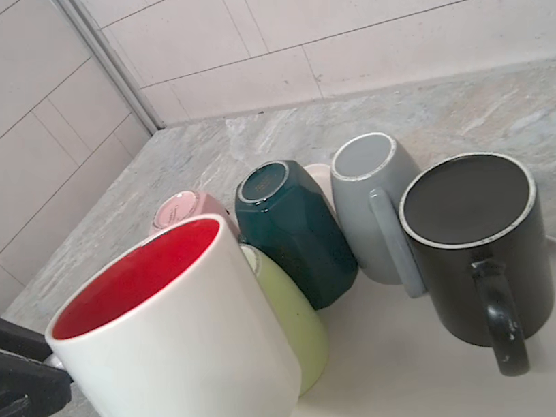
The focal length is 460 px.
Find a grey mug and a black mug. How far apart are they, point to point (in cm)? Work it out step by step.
Grey mug: at (371, 170), depth ~ 33.6 cm
Black mug: at (471, 207), depth ~ 27.8 cm
Difference across the image ~ 5.4 cm
Depth difference = 33.6 - 27.8 = 5.8 cm
Distance = sqrt(difference across the image**2 + depth difference**2) = sqrt(5.4**2 + 5.8**2) = 7.9 cm
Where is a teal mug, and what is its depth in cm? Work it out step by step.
Position in the image: (284, 215)
Edge pixels: (249, 175), (347, 288)
Size in pixels = sqrt((347 - 249)**2 + (288 - 175)**2) = 150 px
Real size ~ 12.7 cm
Depth = focal length * real size / size in pixels = 460 * 12.7 / 150 = 38.9 cm
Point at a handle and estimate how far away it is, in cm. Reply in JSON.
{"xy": [488, 275], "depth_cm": 25.6}
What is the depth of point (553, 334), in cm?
30.1
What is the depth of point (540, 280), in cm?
28.8
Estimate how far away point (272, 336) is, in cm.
19.0
